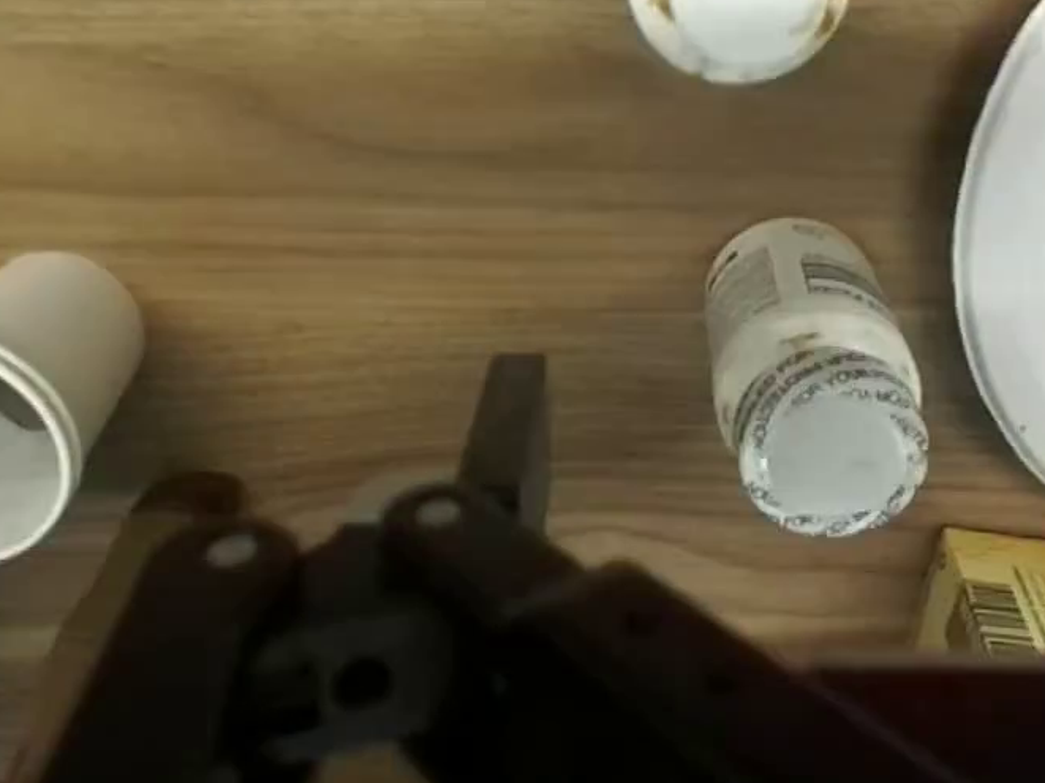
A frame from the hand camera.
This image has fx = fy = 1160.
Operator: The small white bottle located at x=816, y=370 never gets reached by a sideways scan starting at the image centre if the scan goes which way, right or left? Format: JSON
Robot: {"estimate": "left"}
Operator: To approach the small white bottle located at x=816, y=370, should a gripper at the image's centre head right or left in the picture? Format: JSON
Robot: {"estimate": "right"}
